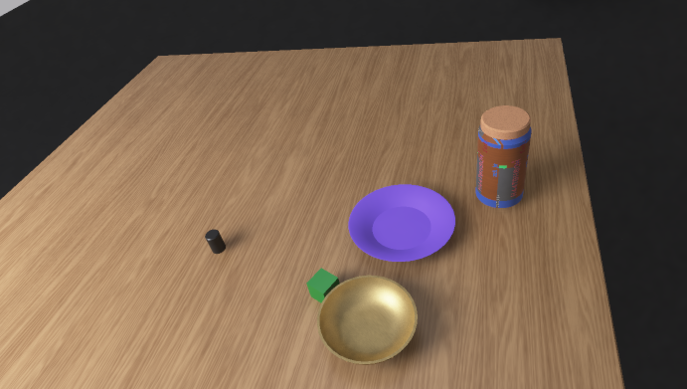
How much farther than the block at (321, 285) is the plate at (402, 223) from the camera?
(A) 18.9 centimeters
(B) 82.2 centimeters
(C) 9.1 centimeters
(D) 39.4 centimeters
C

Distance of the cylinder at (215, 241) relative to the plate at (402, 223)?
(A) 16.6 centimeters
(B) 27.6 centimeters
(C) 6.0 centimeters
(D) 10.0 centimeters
B

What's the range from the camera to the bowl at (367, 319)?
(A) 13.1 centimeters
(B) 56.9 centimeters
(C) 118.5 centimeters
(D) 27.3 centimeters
B

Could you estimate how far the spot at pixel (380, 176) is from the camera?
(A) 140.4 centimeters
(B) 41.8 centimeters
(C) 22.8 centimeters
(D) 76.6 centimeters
D

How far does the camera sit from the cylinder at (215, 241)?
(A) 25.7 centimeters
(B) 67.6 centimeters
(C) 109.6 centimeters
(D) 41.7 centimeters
B

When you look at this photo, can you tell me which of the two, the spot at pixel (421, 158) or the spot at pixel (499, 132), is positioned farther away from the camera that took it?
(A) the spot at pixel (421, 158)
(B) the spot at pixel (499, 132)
A

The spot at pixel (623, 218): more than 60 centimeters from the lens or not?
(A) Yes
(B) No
A

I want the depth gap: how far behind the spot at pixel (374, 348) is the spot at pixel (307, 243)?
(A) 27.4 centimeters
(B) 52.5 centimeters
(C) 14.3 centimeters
C

